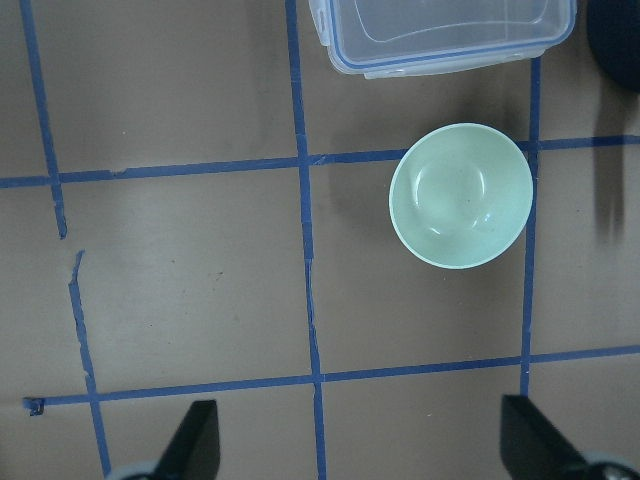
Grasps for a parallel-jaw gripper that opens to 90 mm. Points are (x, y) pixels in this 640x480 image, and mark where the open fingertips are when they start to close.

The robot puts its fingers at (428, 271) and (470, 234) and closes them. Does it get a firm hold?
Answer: No

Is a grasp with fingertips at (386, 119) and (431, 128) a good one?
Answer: No

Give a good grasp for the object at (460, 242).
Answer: [[471, 181], [528, 138]]

